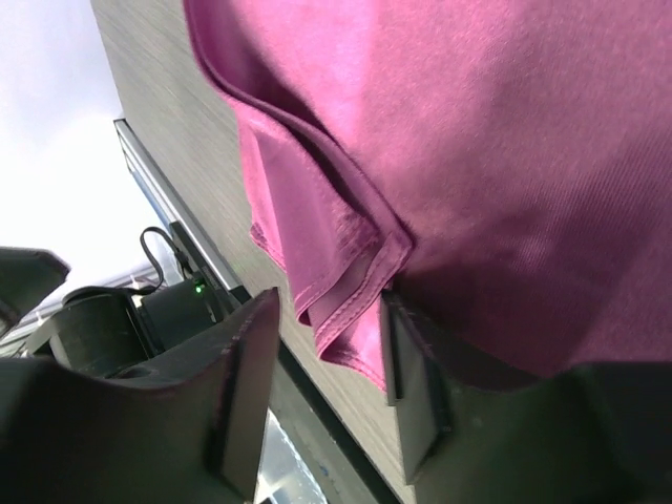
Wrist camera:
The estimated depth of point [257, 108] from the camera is 15.8 cm.
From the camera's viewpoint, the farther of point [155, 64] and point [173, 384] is point [155, 64].
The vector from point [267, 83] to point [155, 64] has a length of 18.1 cm.
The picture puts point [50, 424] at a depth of 3.7 cm.
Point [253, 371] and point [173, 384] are 4.3 cm apart.
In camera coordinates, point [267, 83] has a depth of 16.2 cm.
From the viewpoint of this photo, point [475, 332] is 12.5 cm away.
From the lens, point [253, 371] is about 10.2 cm away.
